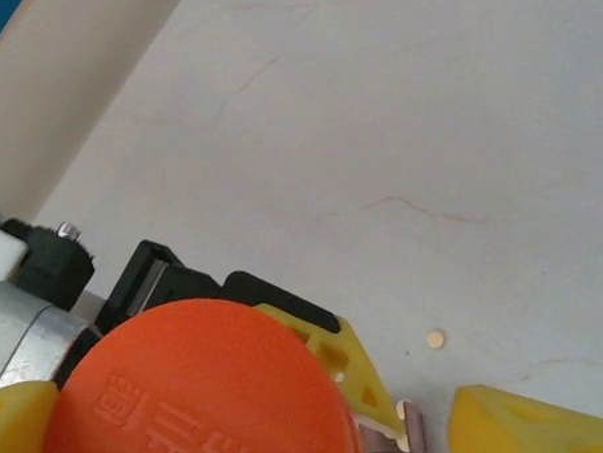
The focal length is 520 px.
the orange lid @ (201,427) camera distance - 7.6 centimeters
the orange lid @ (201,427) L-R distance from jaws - 0.8 centimeters to the left
